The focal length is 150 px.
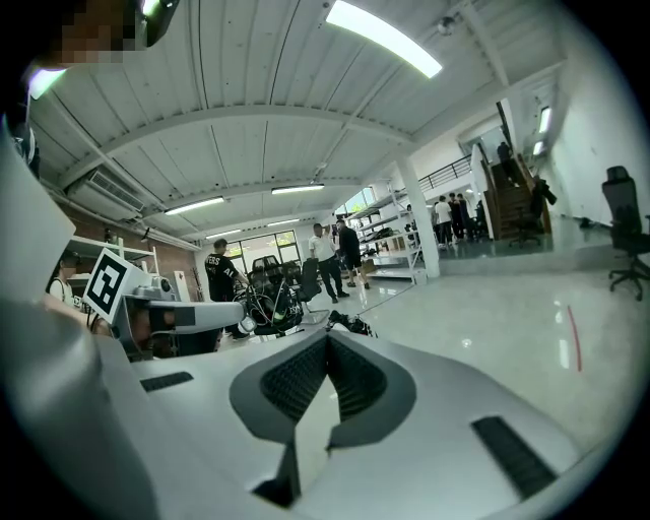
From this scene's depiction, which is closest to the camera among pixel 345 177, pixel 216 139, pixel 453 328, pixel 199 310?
pixel 199 310

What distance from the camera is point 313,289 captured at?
2.313m

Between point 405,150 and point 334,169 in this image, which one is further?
point 334,169

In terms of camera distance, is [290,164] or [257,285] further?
[290,164]

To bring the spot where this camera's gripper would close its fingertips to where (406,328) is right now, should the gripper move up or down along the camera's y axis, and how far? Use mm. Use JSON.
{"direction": "down", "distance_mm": 707}

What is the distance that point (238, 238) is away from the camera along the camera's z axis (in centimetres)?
492.2

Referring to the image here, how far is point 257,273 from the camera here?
5.780ft

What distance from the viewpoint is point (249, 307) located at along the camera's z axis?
1360 mm

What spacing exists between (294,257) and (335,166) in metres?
3.372

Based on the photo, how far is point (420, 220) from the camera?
8.820ft

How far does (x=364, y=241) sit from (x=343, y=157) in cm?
208.7

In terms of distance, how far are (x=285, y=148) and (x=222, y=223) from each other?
3404mm

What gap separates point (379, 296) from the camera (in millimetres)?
2647

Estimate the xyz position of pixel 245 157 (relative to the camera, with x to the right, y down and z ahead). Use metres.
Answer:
(-1.350, -1.645, 2.082)

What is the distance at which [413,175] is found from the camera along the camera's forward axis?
263.8 centimetres

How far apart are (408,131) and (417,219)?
1.724 meters

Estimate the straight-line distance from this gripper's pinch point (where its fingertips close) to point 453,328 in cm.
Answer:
169.3

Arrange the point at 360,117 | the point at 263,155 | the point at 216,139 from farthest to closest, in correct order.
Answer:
the point at 263,155
the point at 360,117
the point at 216,139

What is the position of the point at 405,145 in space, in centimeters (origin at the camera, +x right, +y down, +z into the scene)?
(157.8, -225.1, 247.0)

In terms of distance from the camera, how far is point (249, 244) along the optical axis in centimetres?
503.1

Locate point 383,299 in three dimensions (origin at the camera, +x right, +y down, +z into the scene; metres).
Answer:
(0.951, 0.704, 2.453)

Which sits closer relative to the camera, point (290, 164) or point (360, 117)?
point (360, 117)

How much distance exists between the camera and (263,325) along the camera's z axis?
4.404 feet

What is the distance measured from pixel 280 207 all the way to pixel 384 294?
4002mm

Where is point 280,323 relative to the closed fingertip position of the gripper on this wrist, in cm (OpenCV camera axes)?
(-43.3, 57.3, 124.5)

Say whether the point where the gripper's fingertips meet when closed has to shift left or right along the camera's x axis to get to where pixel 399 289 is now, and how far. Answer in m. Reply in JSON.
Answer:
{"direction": "right", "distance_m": 1.346}

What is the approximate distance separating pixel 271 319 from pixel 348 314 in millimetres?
1262
